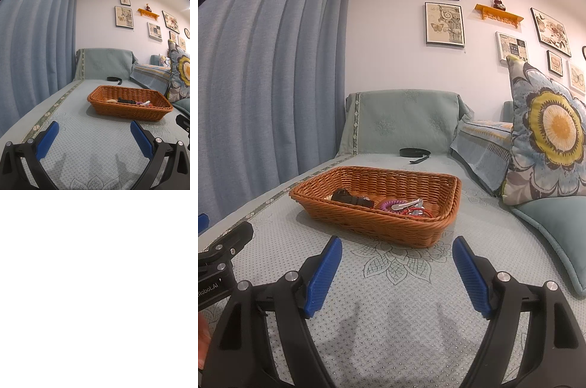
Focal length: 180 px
Work out how far the sofa armrest at 402,119 is from the camera's viewpoint. Round it. Answer in a sentence.
Seen from the camera, the sofa armrest at 402,119 lies at a depth of 44 inches.
Work out how far the silver hair clip at 410,204 is from the camera's viewpoint. Round it. Answer in a sentence.
Seen from the camera, the silver hair clip at 410,204 lies at a depth of 12 inches.
Work out how far the black clip at 352,199 is from the camera's viewpoint. Round it. Answer in a sentence.
Seen from the camera, the black clip at 352,199 lies at a depth of 11 inches.
Work out how far the brown wicker basket at 369,221 is from the camera's viewpoint. Round it. Answer in a sentence.
Seen from the camera, the brown wicker basket at 369,221 lies at a depth of 10 inches.
Work out how far point 363,259 is from the camera's viewpoint. Round it. Answer in a sentence.
Seen from the camera, point 363,259 lies at a depth of 9 inches.
